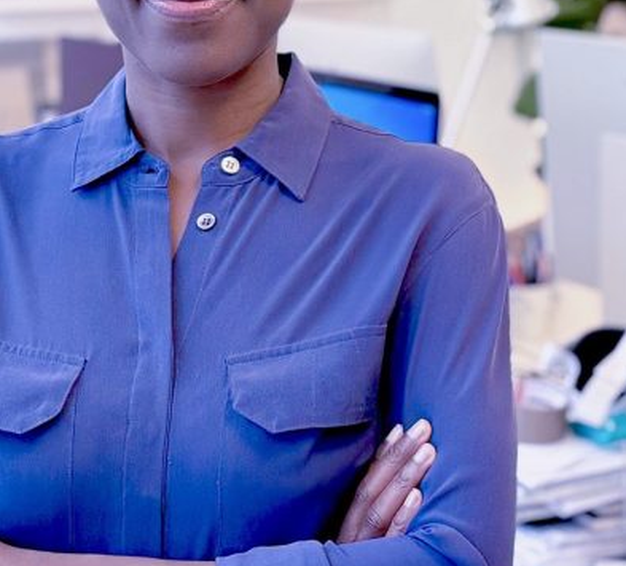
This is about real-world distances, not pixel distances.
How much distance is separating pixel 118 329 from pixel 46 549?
168 mm

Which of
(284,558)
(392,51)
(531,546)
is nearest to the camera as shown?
(284,558)

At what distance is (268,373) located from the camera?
3.79ft

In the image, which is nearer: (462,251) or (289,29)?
(462,251)

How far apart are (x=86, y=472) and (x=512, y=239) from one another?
2.38 m

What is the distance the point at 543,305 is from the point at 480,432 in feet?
6.00

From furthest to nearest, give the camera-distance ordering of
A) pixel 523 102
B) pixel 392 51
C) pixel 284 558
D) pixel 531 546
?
pixel 523 102
pixel 392 51
pixel 531 546
pixel 284 558

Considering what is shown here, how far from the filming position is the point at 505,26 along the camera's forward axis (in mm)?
2946

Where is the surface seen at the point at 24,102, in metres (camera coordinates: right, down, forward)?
(-0.83, -0.52, 4.65)

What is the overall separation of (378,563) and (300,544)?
0.06m

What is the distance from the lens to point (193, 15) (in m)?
1.16

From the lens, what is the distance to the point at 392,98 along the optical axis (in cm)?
228

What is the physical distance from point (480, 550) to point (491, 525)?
0.07ft

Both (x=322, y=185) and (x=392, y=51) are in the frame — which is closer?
(x=322, y=185)

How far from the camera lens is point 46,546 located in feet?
3.92

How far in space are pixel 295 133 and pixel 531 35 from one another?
4.13 metres

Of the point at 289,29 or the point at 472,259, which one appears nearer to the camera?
the point at 472,259

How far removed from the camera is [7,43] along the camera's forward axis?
4.63m

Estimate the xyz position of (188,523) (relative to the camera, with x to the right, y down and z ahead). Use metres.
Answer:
(-0.09, 0.17, 1.17)

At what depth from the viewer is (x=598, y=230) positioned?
2824 mm

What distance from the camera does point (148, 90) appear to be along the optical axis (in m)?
1.25

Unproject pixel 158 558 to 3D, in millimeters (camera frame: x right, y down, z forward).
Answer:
(-110, 197, 1170)

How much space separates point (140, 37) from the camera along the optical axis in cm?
119
